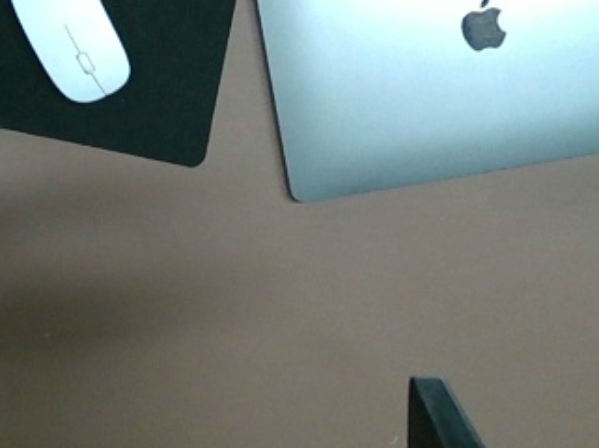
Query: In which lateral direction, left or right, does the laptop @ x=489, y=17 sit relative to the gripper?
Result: right
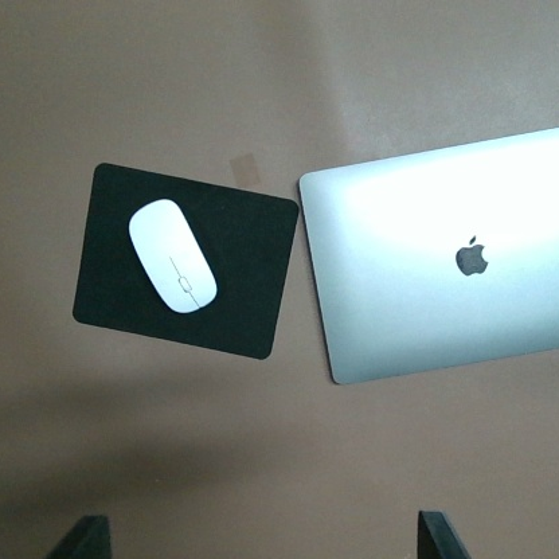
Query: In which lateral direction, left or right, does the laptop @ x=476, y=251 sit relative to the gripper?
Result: right
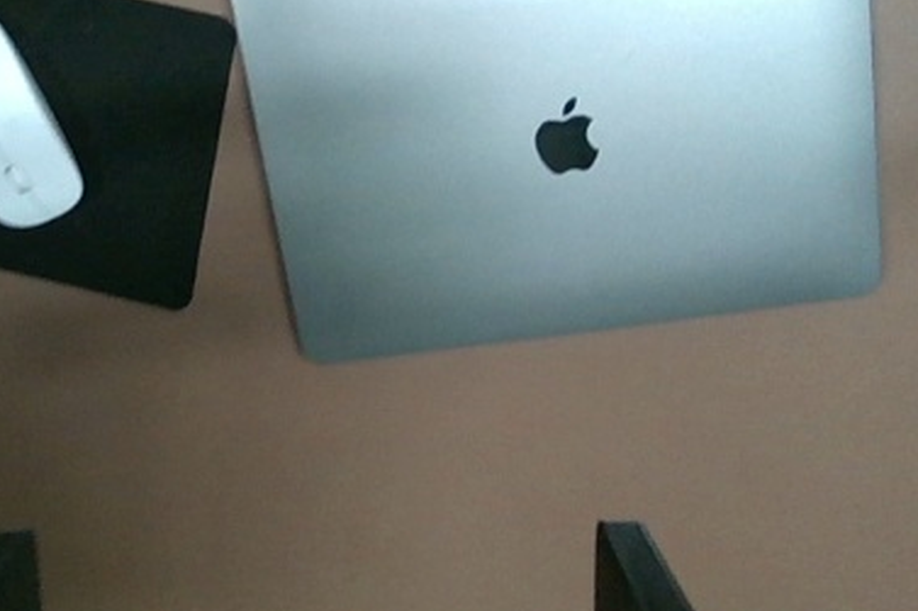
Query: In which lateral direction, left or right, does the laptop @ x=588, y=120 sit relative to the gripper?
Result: right
